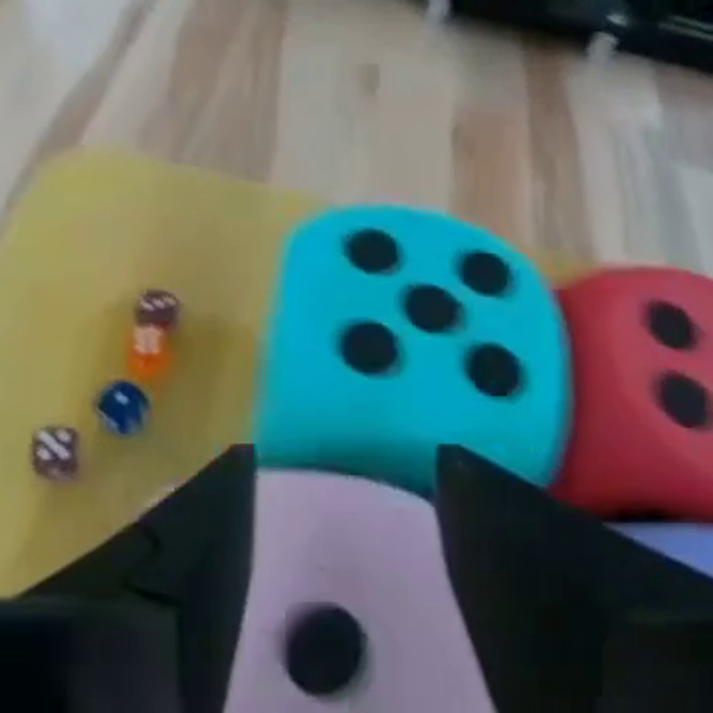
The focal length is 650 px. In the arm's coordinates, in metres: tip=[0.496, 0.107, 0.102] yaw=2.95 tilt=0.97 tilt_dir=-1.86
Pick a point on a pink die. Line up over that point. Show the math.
Pink die: pixel (333, 593)
Where the gripper would land: (316, 530)
Offset right in the picture ≈ 0.003 m
Offset up in the picture ≈ -0.013 m
Picture right, in the arm's axes = (cos(yaw), sin(yaw)) = (cos(2.95), sin(2.95)) = (-0.982, 0.190)
Picture up, in the arm's axes = (-sin(yaw), cos(yaw)) = (-0.190, -0.982)
Move = offset right · picture right + offset up · picture up = 0.003 · (-0.982, 0.190) + (-0.013) · (-0.190, -0.982) = (0.000, 0.013) m
Goal = tip + move = (0.496, 0.107) + (0.000, 0.013) = (0.496, 0.120) m
Distance to move = √(0.000² + 0.013²) = 0.013 m
Lined up before moving (within 0.02 m)? 0.013 < 0.02, so yes
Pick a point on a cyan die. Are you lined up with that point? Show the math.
Cyan die: pixel (422, 377)
Where the gripper would land: (316, 530)
Offset right in the picture ≈ 0.028 m
Offset up in the picture ≈ 0.040 m
Picture right, in the arm's axes = (cos(yaw), sin(yaw)) = (cos(2.95), sin(2.95)) = (-0.982, 0.190)
Picture up, in the arm's axes = (-sin(yaw), cos(yaw)) = (-0.190, -0.982)
Move = offset right · picture right + offset up · picture up = 0.028 · (-0.982, 0.190) + 0.040 · (-0.190, -0.982) = (-0.035, -0.034) m
Goal = tip + move = (0.496, 0.107) + (-0.035, -0.034) = (0.461, 0.073) m
Distance to move = √((-0.035)² + (-0.034)²) = 0.049 m
Lined up (within 0.02 m)? 0.049 ≥ 0.02, so no
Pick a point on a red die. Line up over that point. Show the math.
Red die: pixel (700, 405)
Where the gripper would land: (316, 530)
Offset right in the picture ≈ 0.103 m
Offset up in the picture ≈ 0.038 m
Picture right, in the arm's axes = (cos(yaw), sin(yaw)) = (cos(2.95), sin(2.95)) = (-0.982, 0.190)
Picture up, in the arm's axes = (-sin(yaw), cos(yaw)) = (-0.190, -0.982)
Move = offset right · picture right + offset up · picture up = 0.103 · (-0.982, 0.190) + 0.038 · (-0.190, -0.982) = (-0.108, -0.018) m
Goal = tip + move = (0.496, 0.107) + (-0.108, -0.018) = (0.388, 0.089) m
Distance to move = √((-0.108)² + (-0.018)²) = 0.109 m
Lined up before moving (within 0.02 m)? 0.109 ≥ 0.02, so no
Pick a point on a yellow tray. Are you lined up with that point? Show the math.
Yellow tray: pixel (48, 278)
Where the gripper would land: (316, 530)
Offset right in the picture ≈ -0.090 m
Offset up in the picture ≈ 0.124 m
Picture right, in the arm's axes = (cos(yaw), sin(yaw)) = (cos(2.95), sin(2.95)) = (-0.982, 0.190)
Picture up, in the arm's axes = (-sin(yaw), cos(yaw)) = (-0.190, -0.982)
Move = offset right · picture right + offset up · picture up = -0.090 · (-0.982, 0.190) + 0.124 · (-0.190, -0.982) = (0.065, -0.139) m
Goal = tip + move = (0.496, 0.107) + (0.065, -0.139) = (0.561, -0.032) m
Distance to move = √(0.065² + (-0.139)²) = 0.153 m
Lined up (within 0.02 m)? 0.153 ≥ 0.02, so no
